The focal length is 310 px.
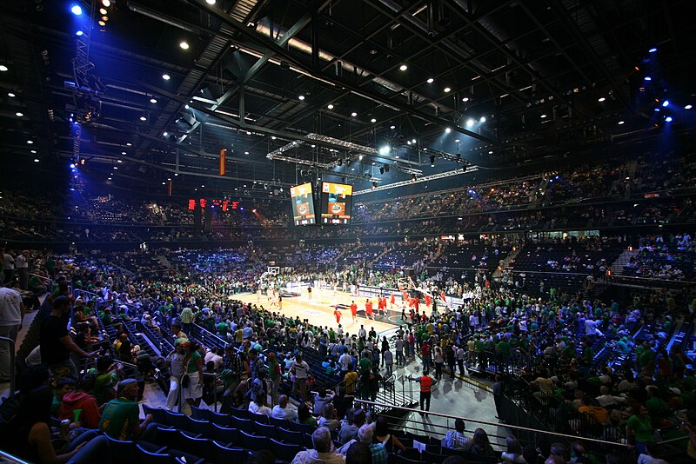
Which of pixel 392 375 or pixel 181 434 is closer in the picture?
pixel 181 434

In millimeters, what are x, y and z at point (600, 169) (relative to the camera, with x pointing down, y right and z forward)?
(-5080, 20640, 25656)

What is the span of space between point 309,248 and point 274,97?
36.0 m

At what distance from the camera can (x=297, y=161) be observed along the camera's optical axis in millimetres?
19953

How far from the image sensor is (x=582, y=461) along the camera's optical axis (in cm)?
402

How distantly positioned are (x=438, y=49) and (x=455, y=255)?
23.1 metres

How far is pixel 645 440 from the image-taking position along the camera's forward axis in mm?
4895

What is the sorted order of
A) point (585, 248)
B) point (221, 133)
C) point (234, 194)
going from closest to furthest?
point (221, 133)
point (585, 248)
point (234, 194)

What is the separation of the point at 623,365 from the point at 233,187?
135 ft

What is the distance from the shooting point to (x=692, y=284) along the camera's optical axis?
49.2 feet

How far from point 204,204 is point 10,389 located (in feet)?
115

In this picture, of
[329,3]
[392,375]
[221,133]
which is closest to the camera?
[329,3]

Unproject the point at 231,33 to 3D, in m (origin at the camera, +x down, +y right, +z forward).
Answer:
(-5.33, -3.11, 8.42)

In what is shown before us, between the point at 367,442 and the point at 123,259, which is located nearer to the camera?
the point at 367,442

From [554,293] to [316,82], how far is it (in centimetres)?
1903

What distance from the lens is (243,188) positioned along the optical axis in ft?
138

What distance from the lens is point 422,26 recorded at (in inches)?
358

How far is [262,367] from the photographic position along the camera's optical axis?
23.5 feet

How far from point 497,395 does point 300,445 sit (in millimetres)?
6116

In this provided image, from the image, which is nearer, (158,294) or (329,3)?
(329,3)

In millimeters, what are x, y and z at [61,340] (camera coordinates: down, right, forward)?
(1357, -3591, 3936)

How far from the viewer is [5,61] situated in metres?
10.2

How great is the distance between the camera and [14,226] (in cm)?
2448
